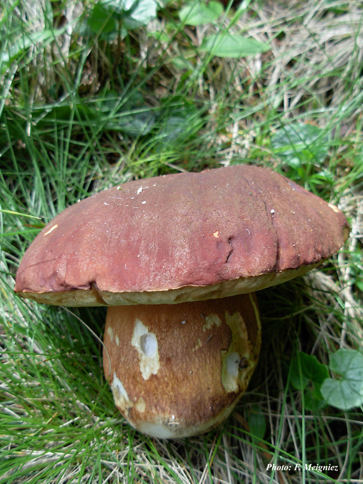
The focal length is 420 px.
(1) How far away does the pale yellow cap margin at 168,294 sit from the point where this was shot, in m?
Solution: 0.174 metres
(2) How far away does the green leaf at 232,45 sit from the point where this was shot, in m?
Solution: 0.314 metres
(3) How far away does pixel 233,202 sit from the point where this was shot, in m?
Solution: 0.187 metres
